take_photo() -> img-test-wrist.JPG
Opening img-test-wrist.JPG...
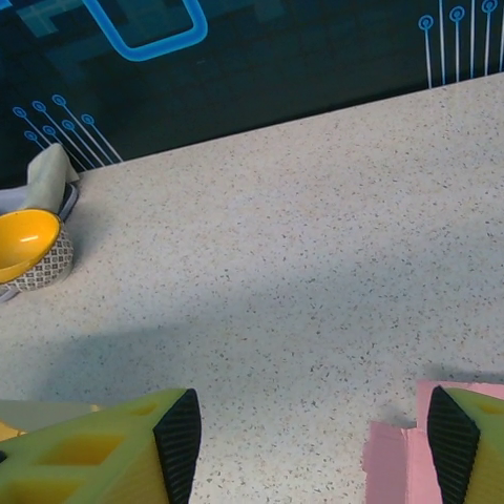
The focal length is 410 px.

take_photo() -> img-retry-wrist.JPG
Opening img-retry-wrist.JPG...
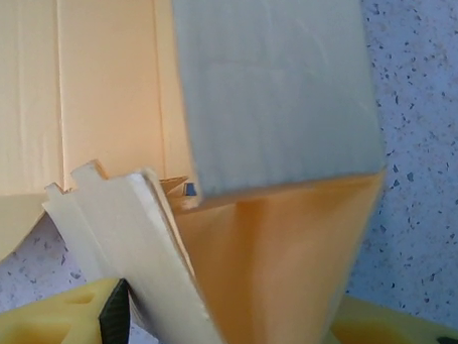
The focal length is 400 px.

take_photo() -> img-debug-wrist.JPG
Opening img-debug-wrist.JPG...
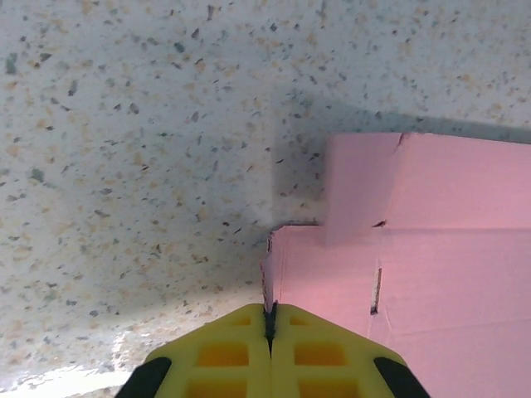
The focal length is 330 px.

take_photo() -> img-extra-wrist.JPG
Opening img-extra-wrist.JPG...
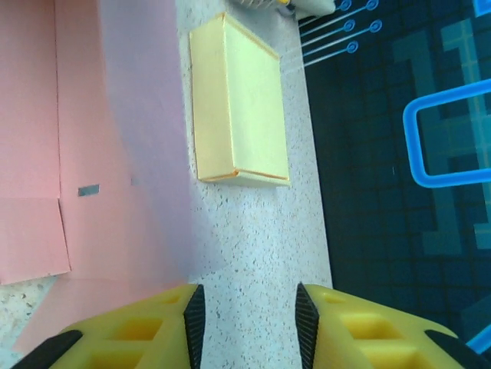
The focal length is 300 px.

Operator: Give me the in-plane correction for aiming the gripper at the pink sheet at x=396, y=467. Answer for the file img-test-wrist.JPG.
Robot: 6.6 cm to the right and 21.2 cm down
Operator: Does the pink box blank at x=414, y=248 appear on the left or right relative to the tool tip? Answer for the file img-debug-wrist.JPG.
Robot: right
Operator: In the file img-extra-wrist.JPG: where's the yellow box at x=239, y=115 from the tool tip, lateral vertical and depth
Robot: 0.9 cm to the left, 1.0 cm up and 20.5 cm forward
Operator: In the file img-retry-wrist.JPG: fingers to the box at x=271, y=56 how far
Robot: 6.3 cm
